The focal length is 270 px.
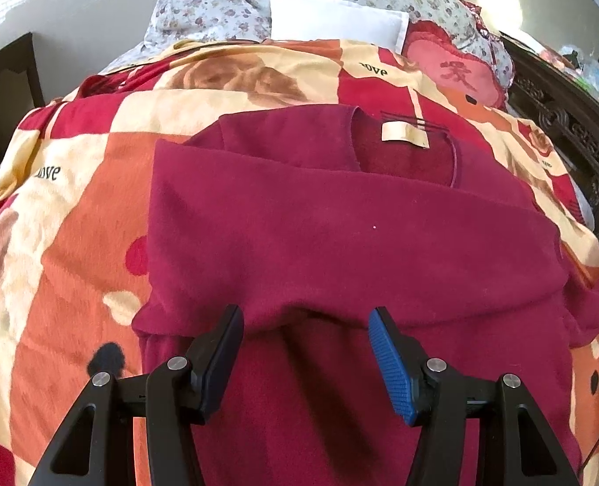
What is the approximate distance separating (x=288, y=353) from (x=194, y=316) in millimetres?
57

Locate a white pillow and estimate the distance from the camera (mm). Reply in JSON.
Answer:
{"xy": [335, 15], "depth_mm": 554}

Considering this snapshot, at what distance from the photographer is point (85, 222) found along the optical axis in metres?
0.176

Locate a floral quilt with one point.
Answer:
(203,4)

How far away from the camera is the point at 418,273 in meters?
0.168

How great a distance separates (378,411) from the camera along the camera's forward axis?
13.1cm

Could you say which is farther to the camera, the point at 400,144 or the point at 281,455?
the point at 400,144

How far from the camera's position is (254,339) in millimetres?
145

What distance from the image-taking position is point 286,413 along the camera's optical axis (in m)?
0.124

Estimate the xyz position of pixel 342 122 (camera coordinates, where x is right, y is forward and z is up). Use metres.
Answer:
(0.037, 0.220, 0.106)

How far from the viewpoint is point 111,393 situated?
0.057 metres

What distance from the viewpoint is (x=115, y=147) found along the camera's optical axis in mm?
213

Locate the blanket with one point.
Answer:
[66,207]

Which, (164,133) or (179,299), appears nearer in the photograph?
(179,299)

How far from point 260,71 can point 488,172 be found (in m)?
0.309

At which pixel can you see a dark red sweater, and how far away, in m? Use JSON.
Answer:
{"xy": [331, 233], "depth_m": 0.178}

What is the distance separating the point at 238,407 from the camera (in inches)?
4.84

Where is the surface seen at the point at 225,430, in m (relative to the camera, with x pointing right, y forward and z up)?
(-0.040, 0.114, -0.099)

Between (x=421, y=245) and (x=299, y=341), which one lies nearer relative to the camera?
(x=299, y=341)

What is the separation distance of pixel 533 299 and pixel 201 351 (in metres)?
0.248

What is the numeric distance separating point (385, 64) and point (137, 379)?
0.563 m

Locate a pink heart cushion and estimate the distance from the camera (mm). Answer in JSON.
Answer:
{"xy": [459, 72], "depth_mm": 613}
